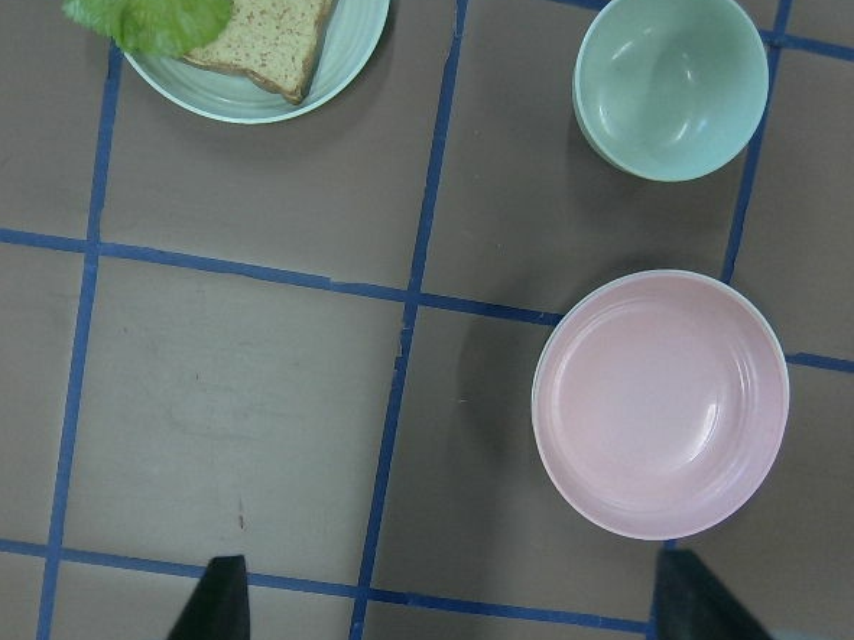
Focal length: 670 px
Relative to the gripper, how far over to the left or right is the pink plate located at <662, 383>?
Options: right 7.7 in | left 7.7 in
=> right 7.7 in
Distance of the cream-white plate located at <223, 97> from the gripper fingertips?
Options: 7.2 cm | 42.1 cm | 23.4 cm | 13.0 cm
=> 42.1 cm
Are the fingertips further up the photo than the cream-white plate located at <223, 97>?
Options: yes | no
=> no
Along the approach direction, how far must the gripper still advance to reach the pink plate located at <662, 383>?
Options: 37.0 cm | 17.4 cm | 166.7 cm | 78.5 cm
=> 37.0 cm
